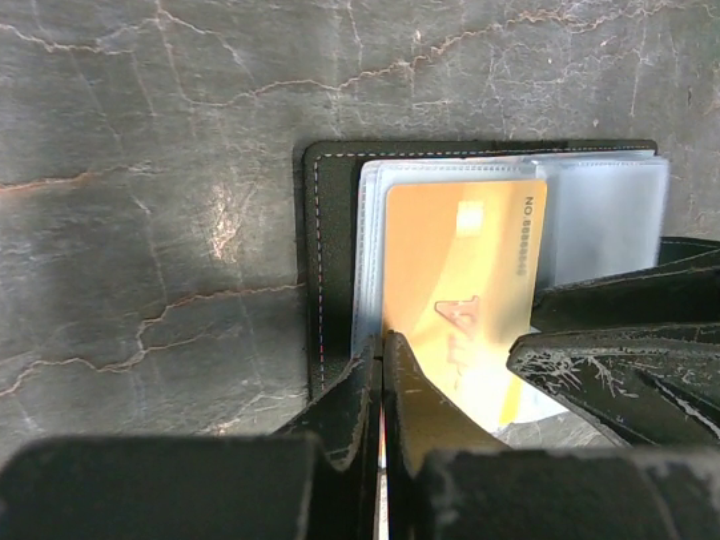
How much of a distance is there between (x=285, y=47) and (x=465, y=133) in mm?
61

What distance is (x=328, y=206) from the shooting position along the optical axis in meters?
0.135

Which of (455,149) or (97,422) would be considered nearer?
(97,422)

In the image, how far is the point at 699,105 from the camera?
22.4 centimetres

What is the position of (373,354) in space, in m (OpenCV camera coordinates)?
(0.003, 0.021, 0.129)

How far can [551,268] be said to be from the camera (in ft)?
0.567

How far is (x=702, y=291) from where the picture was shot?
14.5cm

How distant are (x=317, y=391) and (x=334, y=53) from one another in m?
0.091

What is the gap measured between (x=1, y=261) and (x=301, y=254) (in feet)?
0.212

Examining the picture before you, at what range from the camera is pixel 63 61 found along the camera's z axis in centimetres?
10.5

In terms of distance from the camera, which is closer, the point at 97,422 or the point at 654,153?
the point at 97,422

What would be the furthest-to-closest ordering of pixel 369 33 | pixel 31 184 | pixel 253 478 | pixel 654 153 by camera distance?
pixel 654 153
pixel 369 33
pixel 31 184
pixel 253 478

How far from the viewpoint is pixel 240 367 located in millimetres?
137

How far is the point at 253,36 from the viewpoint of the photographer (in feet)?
0.399

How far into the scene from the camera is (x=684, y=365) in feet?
0.410

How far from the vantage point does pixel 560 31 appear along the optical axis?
0.561 ft

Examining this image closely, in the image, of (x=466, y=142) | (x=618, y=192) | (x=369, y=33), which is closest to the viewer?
(x=369, y=33)

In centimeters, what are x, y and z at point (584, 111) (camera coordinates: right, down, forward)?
(8.2, -5.8, 18.5)

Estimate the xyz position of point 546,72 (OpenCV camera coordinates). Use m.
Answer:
(0.062, -0.066, 0.171)

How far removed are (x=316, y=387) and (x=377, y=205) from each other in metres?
0.054

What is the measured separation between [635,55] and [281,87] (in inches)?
5.74

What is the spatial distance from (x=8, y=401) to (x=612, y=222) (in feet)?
0.604
